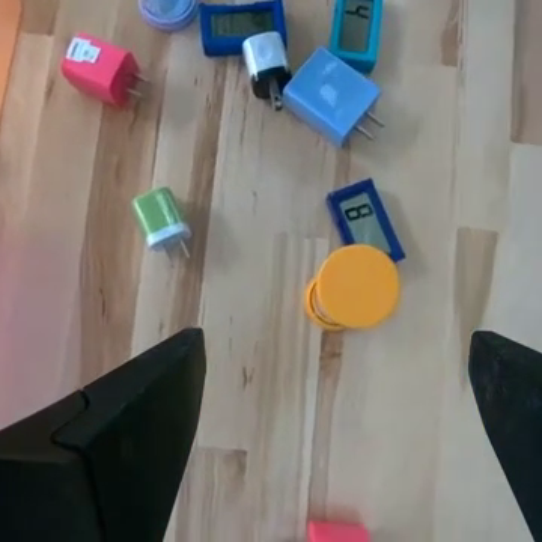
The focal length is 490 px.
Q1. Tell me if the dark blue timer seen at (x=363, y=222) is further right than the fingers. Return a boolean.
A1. True

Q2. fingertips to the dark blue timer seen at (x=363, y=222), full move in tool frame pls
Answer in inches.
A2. Shift 1.5 in right, 1.1 in down and 9.5 in forward.

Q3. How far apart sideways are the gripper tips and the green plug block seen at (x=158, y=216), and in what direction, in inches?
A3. 3.9 in left or so.

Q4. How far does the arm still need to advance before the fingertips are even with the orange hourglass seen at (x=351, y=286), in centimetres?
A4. 14.0 cm more.

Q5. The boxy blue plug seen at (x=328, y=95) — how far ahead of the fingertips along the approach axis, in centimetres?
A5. I'd say 26.7 cm.

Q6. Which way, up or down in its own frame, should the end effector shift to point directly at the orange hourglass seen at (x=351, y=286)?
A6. It's down.

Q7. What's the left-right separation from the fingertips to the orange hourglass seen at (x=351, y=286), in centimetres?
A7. From here, 2.0 cm right.

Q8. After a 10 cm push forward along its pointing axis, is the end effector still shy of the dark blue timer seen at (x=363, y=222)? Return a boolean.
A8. True

